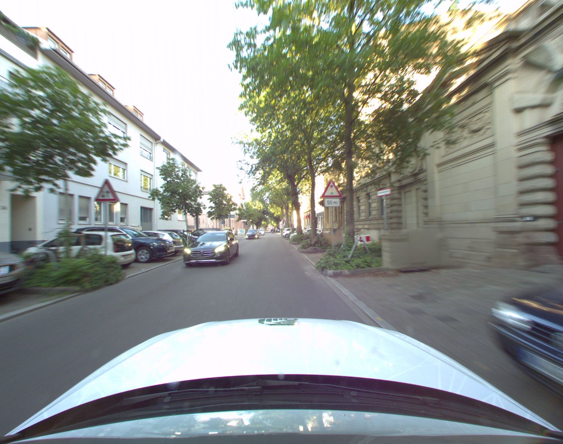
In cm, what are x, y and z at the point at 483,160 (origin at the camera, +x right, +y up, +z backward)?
(768, 233, -966)

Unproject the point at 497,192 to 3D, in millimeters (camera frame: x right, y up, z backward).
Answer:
(7602, 1029, -8945)

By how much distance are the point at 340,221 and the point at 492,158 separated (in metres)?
20.9

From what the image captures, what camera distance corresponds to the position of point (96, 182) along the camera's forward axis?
16122mm

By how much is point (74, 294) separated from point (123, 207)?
15.4 meters

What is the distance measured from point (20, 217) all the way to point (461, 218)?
2063 cm

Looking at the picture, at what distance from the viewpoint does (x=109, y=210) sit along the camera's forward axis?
18208 millimetres

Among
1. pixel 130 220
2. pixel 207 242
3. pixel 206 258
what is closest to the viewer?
pixel 206 258

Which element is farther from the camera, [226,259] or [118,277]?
[226,259]

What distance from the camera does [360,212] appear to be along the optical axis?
22843 mm

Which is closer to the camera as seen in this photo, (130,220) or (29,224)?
(29,224)

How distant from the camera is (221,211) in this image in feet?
95.1

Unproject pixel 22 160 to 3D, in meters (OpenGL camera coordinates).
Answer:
(-6.79, 1.59, -6.29)

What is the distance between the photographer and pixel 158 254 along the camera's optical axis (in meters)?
11.1

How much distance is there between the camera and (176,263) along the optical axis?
11.4 metres

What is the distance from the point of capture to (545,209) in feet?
24.9

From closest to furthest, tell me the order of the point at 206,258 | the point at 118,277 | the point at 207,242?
the point at 118,277 < the point at 206,258 < the point at 207,242

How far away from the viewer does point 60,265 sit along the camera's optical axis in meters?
6.52

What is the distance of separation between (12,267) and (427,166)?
619 inches

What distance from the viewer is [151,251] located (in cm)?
1120

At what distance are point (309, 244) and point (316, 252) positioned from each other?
4.38 ft

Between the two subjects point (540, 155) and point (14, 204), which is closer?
point (540, 155)

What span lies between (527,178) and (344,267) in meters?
6.40
